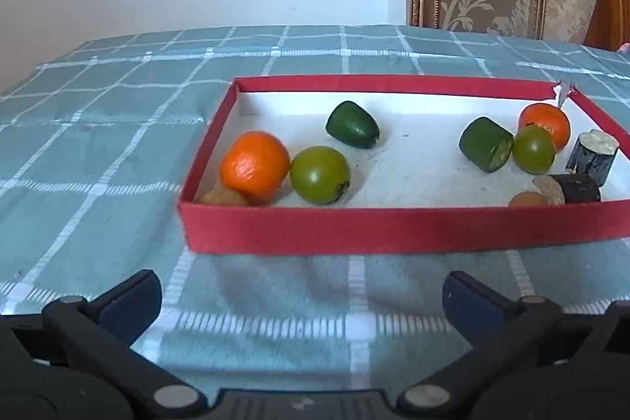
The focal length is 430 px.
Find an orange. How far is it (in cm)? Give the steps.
Position in the image: (255, 165)
Opposite edges: (229, 149), (281, 181)
Size in the image = sqrt((281 - 229)^2 + (181 - 149)^2) = 61 px
Physical size ≈ 3.5 cm
Depth = focal length * physical size / size in the image = 430 * 3.5 / 61 = 24.7 cm
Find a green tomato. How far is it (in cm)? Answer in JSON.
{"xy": [535, 150], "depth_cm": 27.1}
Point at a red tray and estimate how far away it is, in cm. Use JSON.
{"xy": [436, 191], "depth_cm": 26.8}
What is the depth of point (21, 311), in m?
0.18
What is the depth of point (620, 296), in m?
0.18
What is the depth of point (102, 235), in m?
0.24
